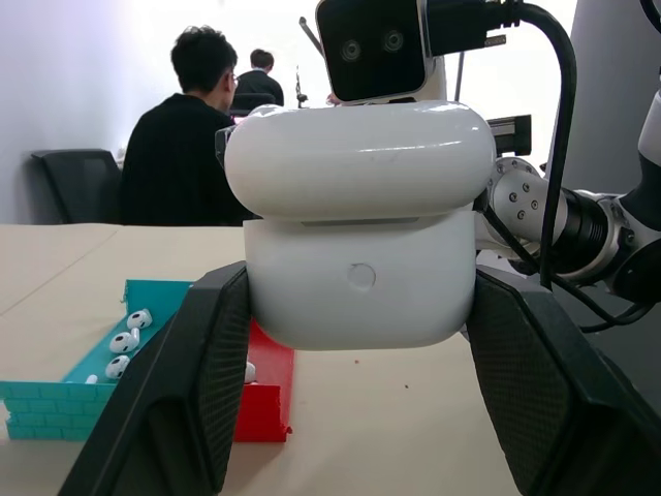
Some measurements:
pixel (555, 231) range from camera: 10.1 inches
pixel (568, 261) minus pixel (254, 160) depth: 7.5 inches
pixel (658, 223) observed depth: 10.1 inches
